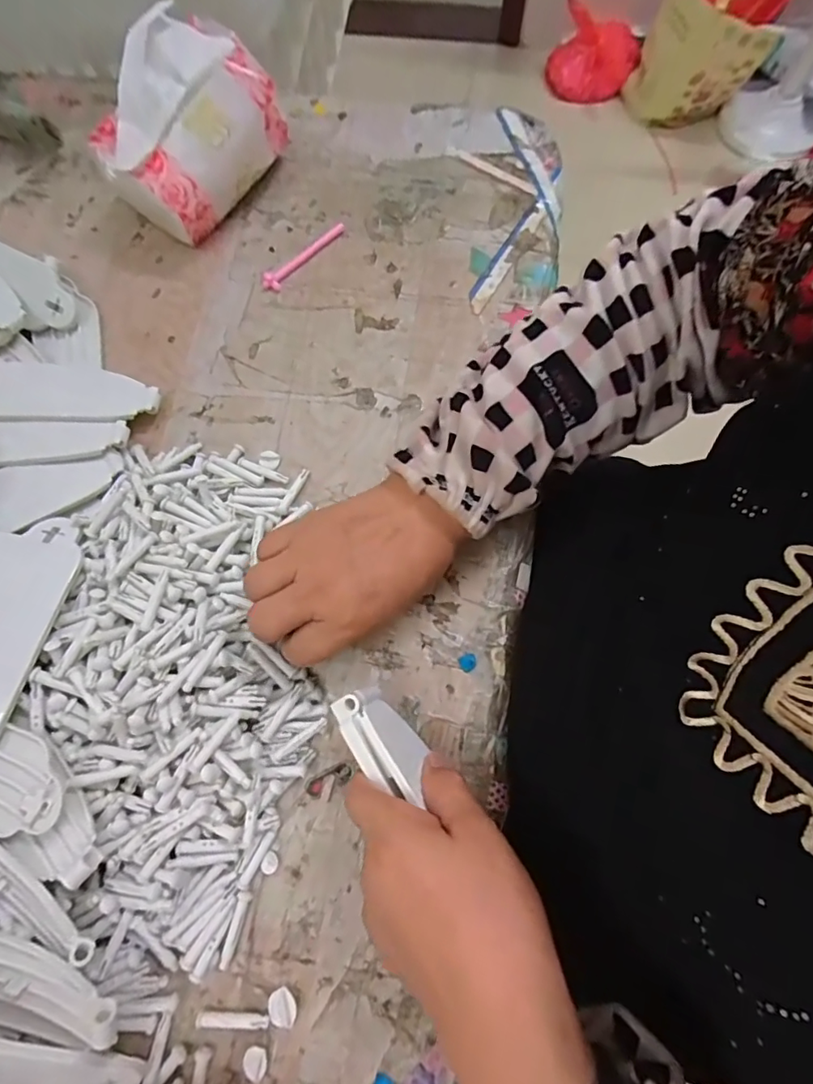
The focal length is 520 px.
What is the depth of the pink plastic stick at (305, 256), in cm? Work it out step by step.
Opposite edges: (264, 289), (339, 223)
Physical size ≈ 8.2 cm
Size in pixels = √((339 − 264)² + (289 − 223)²) = 100 px
Depth = focal length × physical size ÷ size in pixels = 520 × 8.2 ÷ 100 = 42.6 cm
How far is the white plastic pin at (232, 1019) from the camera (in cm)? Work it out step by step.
Opposite edges: (196, 1019), (269, 1022)
Physical size ≈ 4.0 cm
Size in pixels = √((269 − 196)² + (1022 − 1019)²) = 73 px
Depth = focal length × physical size ÷ size in pixels = 520 × 4.0 ÷ 73 = 28.5 cm
